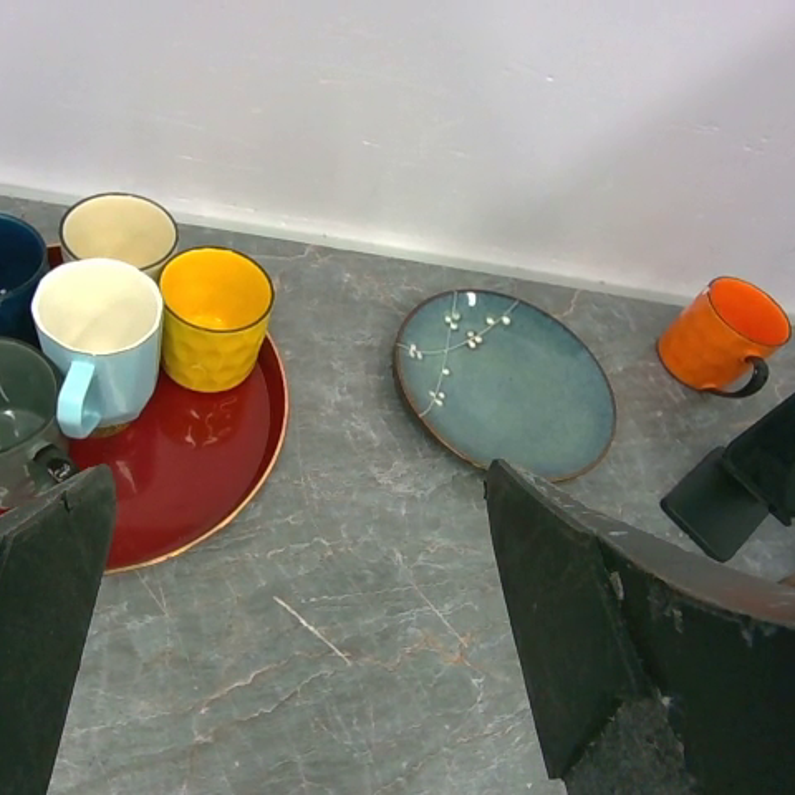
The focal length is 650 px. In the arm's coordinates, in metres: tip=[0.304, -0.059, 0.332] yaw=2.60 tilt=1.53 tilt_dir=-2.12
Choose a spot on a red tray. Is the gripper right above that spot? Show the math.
Red tray: pixel (196, 456)
Where the gripper would land: (196, 735)
Offset right in the picture ≈ -0.020 m
Offset up in the picture ≈ 0.193 m
Picture right, in the arm's axes = (cos(yaw), sin(yaw)) = (cos(2.60), sin(2.60)) = (-0.857, 0.516)
Picture up, in the arm's axes = (-sin(yaw), cos(yaw)) = (-0.516, -0.857)
Move = offset right × picture right + offset up × picture up = -0.020 × (-0.857, 0.516) + 0.193 × (-0.516, -0.857) = (-0.082, -0.176) m
Target = tip + move = (0.304, -0.059) + (-0.082, -0.176) = (0.222, -0.235) m
Length of the move = √((-0.082)² + (-0.176)²) = 0.194 m
Lined up (within 0.02 m)? 0.194 ≥ 0.02, so no
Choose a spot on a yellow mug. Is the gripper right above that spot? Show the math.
Yellow mug: pixel (219, 297)
Where the gripper would land: (196, 735)
Offset right in the picture ≈ -0.018 m (as if seen from straight overhead; perspective puts the point's pixel right of the landing spot)
Offset up in the picture ≈ 0.313 m
Picture right, in the arm's axes = (cos(yaw), sin(yaw)) = (cos(2.60), sin(2.60)) = (-0.857, 0.516)
Picture up, in the arm's axes = (-sin(yaw), cos(yaw)) = (-0.516, -0.857)
Move = offset right × picture right + offset up × picture up = -0.018 × (-0.857, 0.516) + 0.313 × (-0.516, -0.857) = (-0.146, -0.278) m
Target = tip + move = (0.304, -0.059) + (-0.146, -0.278) = (0.158, -0.337) m
Length of the move = √((-0.146)² + (-0.278)²) = 0.314 m
Lined up (within 0.02 m)? 0.314 ≥ 0.02, so no
